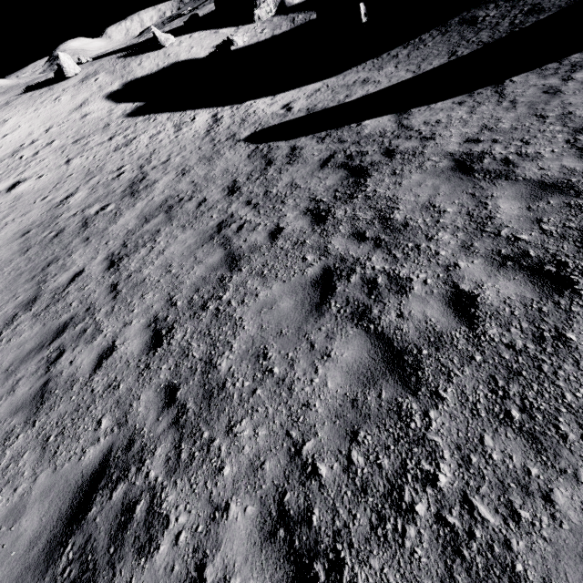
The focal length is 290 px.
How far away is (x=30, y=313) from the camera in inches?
285

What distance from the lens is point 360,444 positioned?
2869 millimetres

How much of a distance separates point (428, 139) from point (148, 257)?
8.03 m

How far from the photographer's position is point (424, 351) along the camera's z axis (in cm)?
336

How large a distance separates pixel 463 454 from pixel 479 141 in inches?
276

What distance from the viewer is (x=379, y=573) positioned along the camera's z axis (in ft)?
7.21

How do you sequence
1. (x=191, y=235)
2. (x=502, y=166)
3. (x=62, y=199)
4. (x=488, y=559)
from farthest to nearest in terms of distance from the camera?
(x=62, y=199) → (x=191, y=235) → (x=502, y=166) → (x=488, y=559)

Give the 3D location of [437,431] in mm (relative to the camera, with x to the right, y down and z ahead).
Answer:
(1371, 1312, 2734)

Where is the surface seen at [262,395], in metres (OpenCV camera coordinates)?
(-0.36, 1.30, 3.63)

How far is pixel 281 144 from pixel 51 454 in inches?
454

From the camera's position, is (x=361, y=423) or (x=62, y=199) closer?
(x=361, y=423)

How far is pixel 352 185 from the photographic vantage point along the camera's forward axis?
7199 millimetres

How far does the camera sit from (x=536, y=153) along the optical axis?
559cm

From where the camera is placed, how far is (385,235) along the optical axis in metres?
5.24

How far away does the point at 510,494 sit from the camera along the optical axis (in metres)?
2.26

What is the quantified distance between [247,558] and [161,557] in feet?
2.92

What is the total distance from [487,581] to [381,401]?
4.69 ft

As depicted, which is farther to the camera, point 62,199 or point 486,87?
point 62,199

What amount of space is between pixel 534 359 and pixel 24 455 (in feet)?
21.6

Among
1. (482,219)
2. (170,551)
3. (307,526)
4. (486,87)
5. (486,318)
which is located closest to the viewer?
(307,526)

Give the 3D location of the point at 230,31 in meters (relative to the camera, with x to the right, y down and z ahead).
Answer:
(-6.04, -25.54, 28.62)

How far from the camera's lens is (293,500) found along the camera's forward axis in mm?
2721

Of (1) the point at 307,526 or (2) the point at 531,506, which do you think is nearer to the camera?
(2) the point at 531,506
